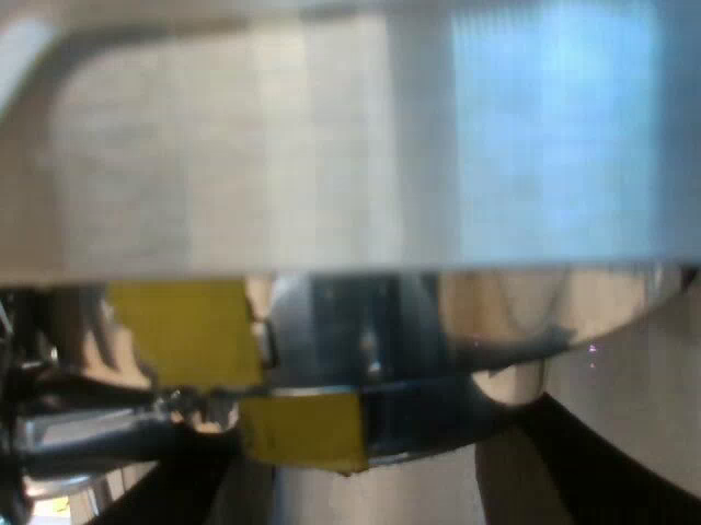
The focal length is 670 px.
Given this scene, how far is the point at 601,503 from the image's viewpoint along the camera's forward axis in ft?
0.24

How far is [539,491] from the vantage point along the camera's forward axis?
0.09 meters

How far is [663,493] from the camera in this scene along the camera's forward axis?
0.07 meters

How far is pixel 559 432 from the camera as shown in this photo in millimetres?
91

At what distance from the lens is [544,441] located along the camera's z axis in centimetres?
8.9

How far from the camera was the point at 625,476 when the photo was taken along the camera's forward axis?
0.08 metres

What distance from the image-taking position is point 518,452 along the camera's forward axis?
0.314ft
